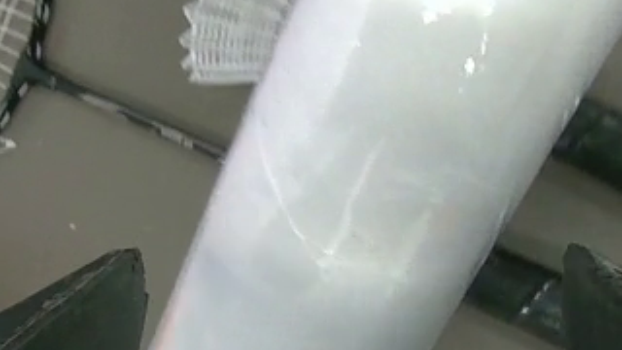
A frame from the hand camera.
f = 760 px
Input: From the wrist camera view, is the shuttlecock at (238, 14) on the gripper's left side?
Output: yes
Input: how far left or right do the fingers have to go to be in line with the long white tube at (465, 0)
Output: right: 1.9 centimeters
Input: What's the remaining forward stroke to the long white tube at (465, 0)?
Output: 2.4 centimeters
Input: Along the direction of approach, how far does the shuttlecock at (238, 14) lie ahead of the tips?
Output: 16.5 centimeters
